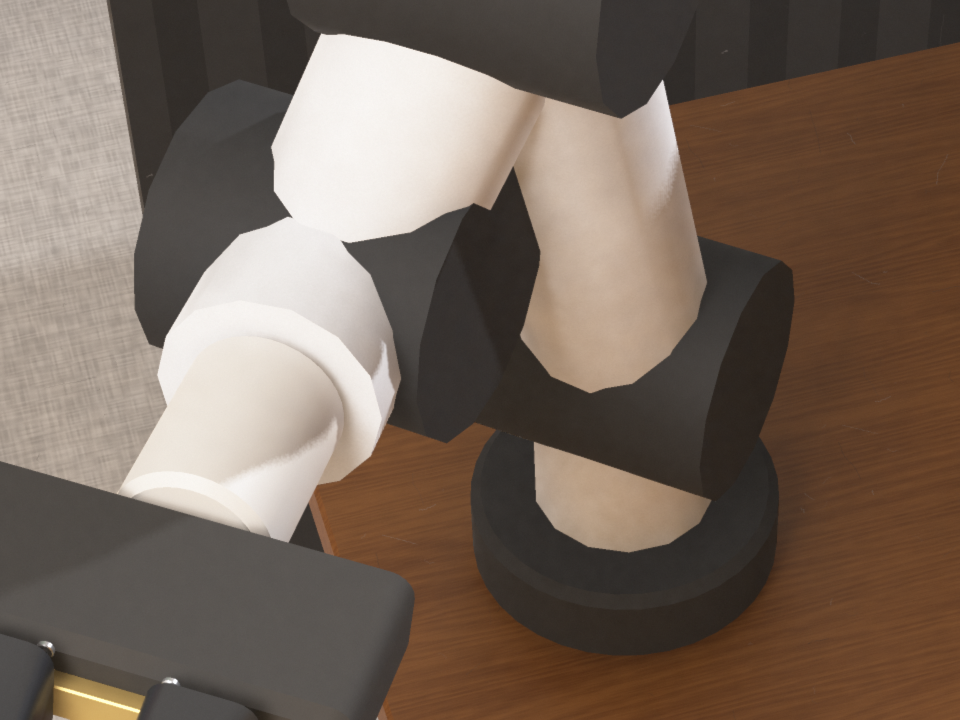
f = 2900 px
From where the picture was taken, pixel (x=479, y=528) is about 42.9 inches away.
In terms of distance to the camera, between pixel (x=713, y=627) and pixel (x=140, y=443) the larger belongs to pixel (x=140, y=443).
Of the pair pixel (x=905, y=35) and pixel (x=5, y=409), the one farther out is pixel (x=5, y=409).
Pixel (x=745, y=568) sits 42.3 inches from the camera.
